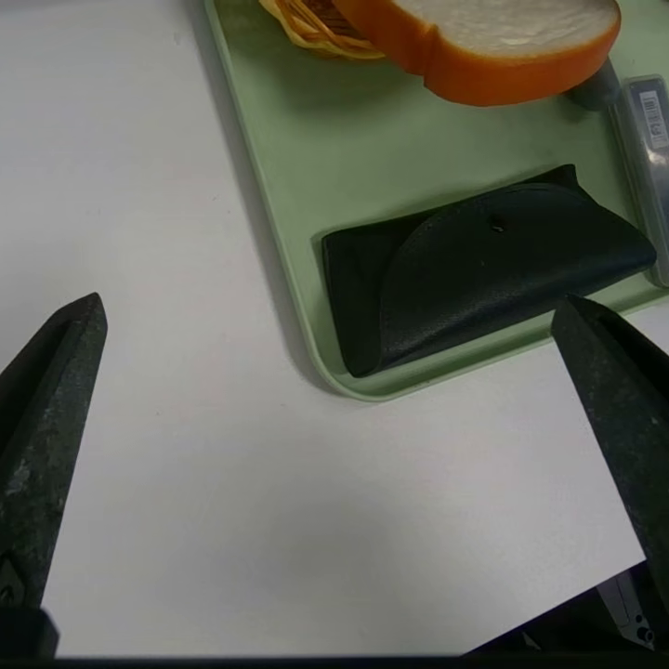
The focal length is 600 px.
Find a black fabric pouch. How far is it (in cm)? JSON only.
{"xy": [444, 272], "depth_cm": 28.1}
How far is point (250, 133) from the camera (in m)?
0.291
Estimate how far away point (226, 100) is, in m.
0.299
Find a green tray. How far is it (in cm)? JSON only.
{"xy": [370, 151], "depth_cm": 31.5}
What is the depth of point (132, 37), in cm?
28.9
